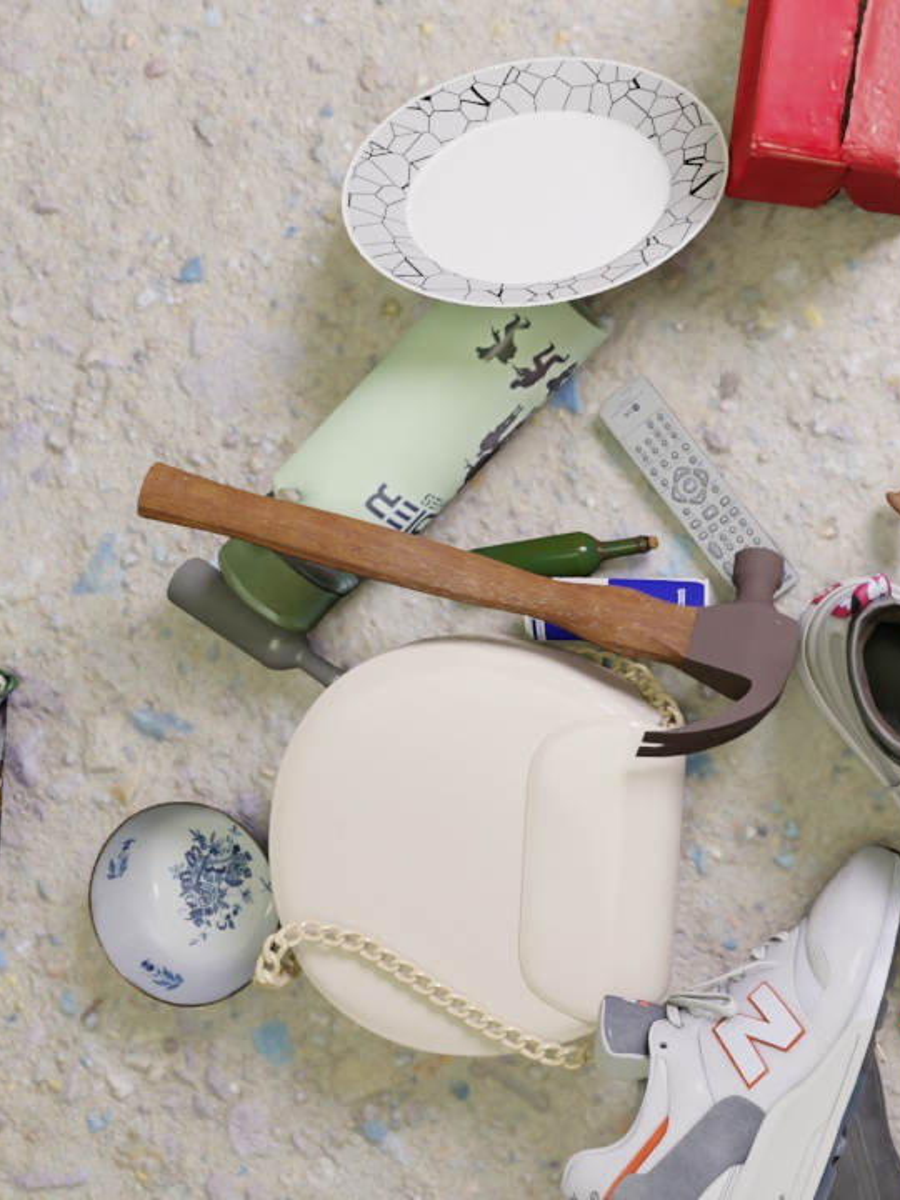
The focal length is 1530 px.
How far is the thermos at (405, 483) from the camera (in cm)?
79.0
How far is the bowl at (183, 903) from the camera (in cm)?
85.2
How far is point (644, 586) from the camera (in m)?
0.773
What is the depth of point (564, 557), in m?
0.794
